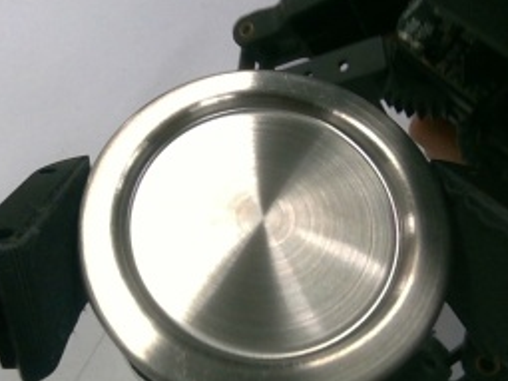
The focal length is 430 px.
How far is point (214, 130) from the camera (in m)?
0.092
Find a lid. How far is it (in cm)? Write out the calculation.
Pixel: (261, 236)
Opposite edges: (82, 248), (447, 248)
Size in pixels = 447 - 82 = 365 px
Actual size ~ 7.0 cm
Distance = focal length * actual size / size in pixels = 430 * 7.0 / 365 = 8.2 cm
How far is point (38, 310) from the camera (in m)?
0.076
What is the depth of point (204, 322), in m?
0.078
